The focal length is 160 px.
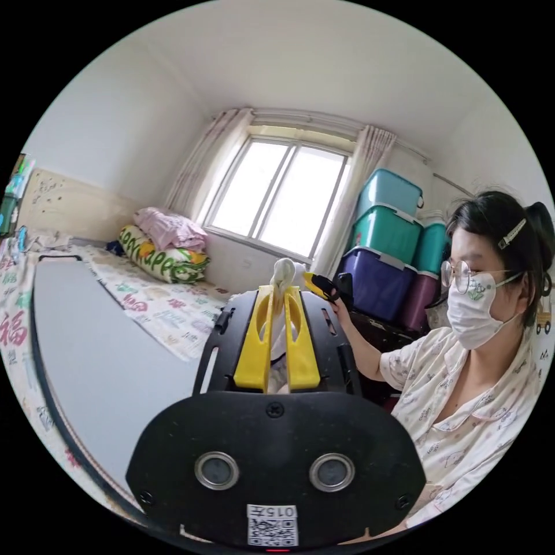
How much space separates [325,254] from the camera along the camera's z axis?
4.704 ft

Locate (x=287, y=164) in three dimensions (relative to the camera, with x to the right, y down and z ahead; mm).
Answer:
(123, -1656, 1911)

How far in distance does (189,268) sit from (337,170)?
2.207 meters

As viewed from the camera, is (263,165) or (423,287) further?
(263,165)

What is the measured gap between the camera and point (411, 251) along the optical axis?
2.959ft

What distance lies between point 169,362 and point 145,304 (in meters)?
0.562

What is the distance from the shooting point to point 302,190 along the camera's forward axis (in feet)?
6.226

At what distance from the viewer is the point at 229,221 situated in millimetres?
2175

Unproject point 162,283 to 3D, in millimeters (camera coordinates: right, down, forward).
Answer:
(-1121, 0, 1338)

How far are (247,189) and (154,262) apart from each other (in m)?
1.580

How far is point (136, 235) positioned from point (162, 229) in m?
0.488

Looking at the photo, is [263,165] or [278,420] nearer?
[278,420]

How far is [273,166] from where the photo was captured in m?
1.990

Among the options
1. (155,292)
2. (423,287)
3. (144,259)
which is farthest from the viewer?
(144,259)

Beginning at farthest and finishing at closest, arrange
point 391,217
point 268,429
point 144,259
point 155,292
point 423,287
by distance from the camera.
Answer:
point 144,259 → point 155,292 → point 391,217 → point 423,287 → point 268,429

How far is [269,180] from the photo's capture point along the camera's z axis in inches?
79.14

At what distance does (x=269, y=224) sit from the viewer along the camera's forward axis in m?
2.024

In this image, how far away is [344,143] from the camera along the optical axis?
154.1cm

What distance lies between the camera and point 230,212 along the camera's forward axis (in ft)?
7.105

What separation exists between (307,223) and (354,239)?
78.8cm

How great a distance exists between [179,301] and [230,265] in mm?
867

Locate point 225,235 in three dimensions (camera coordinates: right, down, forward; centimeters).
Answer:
(-66.8, -60.5, 191.4)

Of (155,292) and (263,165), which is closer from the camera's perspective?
(155,292)
